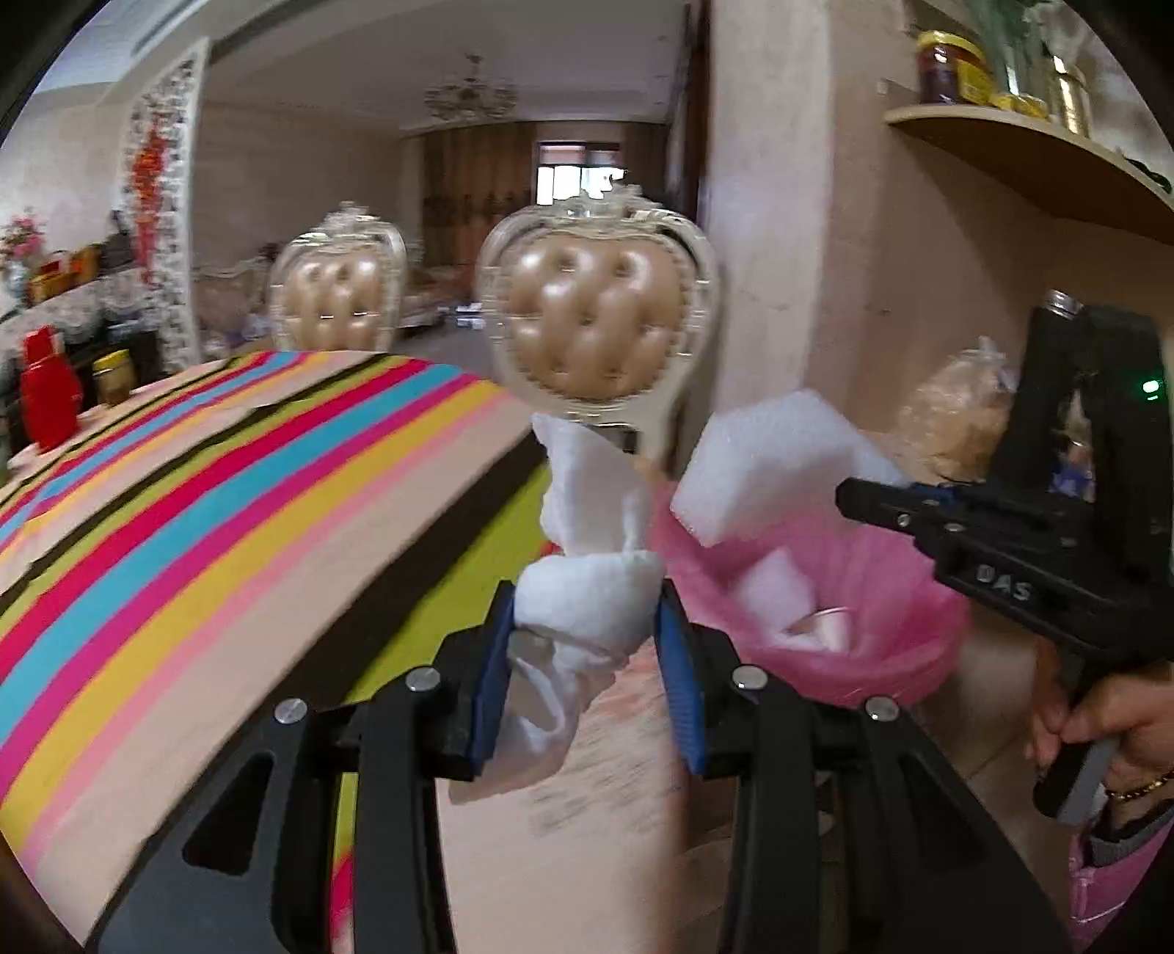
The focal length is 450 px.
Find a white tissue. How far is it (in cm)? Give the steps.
Location: (585, 604)
Edges: (514, 612), (643, 641)
Size in pixels = √((643 − 514)² + (641 − 612)²) = 132 px
Physical size ≈ 3.2 cm
Depth = focal length × physical size / size in pixels = 450 × 3.2 / 132 = 10.9 cm
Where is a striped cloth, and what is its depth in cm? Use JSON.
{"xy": [279, 525], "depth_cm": 28.9}
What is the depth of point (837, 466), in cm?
18.2
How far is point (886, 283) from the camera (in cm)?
36.9
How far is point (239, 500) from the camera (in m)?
0.313
